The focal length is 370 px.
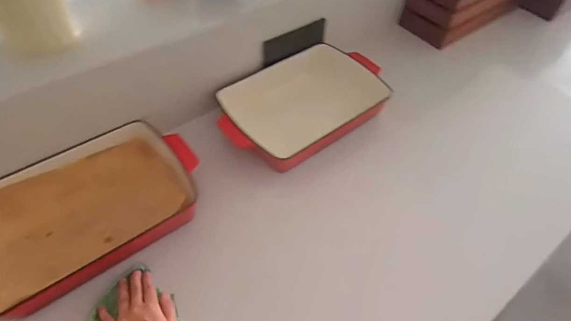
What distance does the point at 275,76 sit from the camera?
0.820m

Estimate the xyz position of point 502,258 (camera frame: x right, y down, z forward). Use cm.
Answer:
(39.4, 17.7, 64.9)

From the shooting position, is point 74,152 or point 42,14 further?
point 74,152

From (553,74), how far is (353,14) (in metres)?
0.588

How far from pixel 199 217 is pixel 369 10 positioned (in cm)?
68.3

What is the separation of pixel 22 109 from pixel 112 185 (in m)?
0.193

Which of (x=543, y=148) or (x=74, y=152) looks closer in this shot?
(x=74, y=152)

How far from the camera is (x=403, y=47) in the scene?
40.07 inches

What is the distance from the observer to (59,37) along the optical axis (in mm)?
605

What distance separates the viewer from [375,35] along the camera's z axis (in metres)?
1.000

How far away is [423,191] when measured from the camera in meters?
0.751

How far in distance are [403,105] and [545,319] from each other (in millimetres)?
1643

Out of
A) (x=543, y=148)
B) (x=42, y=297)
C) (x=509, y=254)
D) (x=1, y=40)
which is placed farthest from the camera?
(x=543, y=148)

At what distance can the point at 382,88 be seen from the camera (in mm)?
804

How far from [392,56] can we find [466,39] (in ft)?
0.941

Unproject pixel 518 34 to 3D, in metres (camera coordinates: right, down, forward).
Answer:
(0.735, -0.394, 1.131)

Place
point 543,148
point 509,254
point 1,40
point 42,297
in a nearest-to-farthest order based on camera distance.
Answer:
point 42,297
point 1,40
point 509,254
point 543,148

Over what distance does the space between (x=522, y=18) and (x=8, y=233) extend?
4.778 feet

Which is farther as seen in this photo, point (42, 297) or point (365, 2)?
point (365, 2)

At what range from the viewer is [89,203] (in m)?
0.675

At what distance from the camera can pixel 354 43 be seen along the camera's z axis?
0.984 metres

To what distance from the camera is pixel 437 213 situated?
0.741 metres

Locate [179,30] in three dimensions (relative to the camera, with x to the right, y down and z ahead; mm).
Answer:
(-201, -248, 710)
